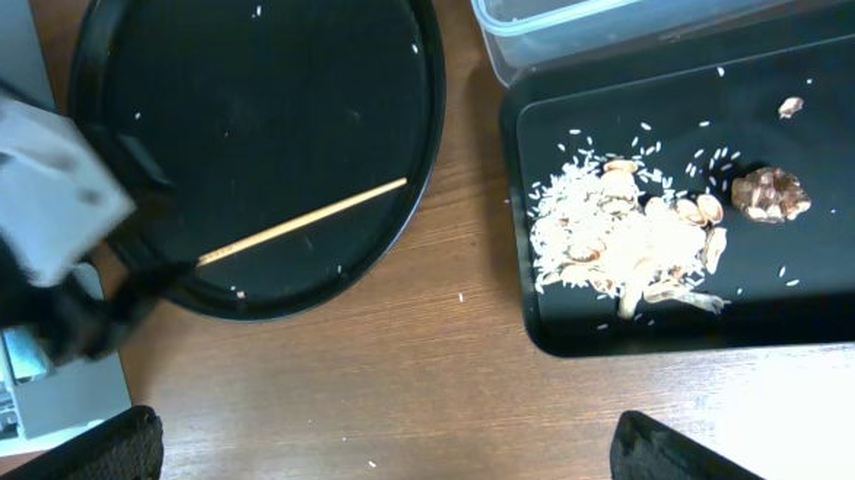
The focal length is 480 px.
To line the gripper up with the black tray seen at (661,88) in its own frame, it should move 7.3 in right and 1.8 in up.
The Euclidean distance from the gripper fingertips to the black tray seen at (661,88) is 12.8 in.
